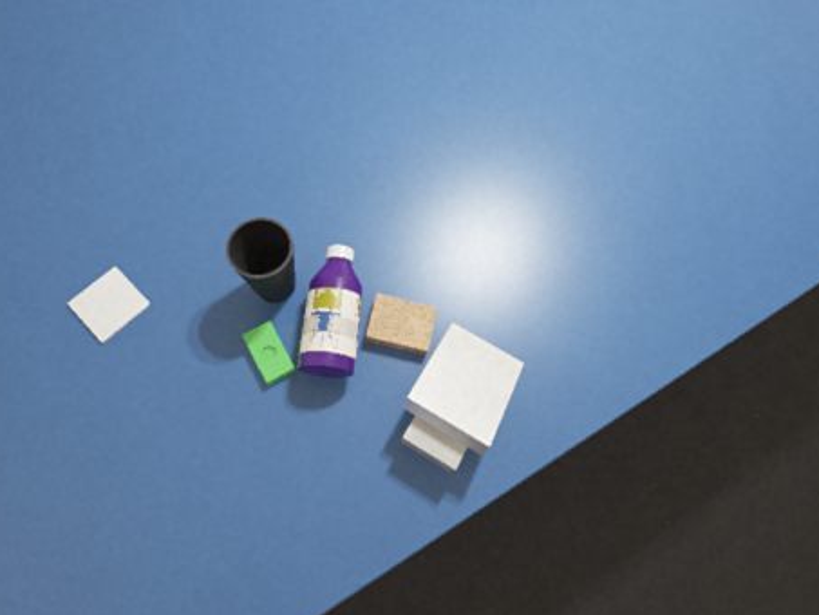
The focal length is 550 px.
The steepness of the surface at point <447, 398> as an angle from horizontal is 27°.
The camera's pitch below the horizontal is 71°.
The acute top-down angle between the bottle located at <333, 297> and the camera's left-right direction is 86°.
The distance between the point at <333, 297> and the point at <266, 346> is 9.5 centimetres.
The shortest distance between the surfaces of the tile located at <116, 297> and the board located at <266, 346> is 11.5 centimetres.
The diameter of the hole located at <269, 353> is 1.6 centimetres.
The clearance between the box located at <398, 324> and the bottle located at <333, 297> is 0.9 centimetres.
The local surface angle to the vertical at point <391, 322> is 90°.
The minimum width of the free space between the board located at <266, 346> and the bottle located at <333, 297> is 0.9 centimetres.
